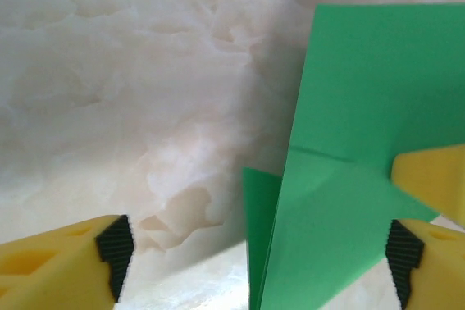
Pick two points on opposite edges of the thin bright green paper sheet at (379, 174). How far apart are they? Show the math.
Actual size: about 15.4 cm
Edge pixels: (355, 278), (419, 5)
Apparent size = sqrt((419 - 355)^2 + (278 - 5)^2) = 280 px
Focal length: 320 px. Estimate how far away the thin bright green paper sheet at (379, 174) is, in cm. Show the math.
Distance from the camera = focal length * actual size / apparent size = 320 * 15.4 / 280 = 17.6 cm
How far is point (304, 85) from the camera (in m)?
0.180
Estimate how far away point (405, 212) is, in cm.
16.1
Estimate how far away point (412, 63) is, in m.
0.178
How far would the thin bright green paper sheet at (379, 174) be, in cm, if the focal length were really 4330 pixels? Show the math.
Distance from the camera = focal length * actual size / apparent size = 4330 * 15.4 / 280 = 238.2 cm
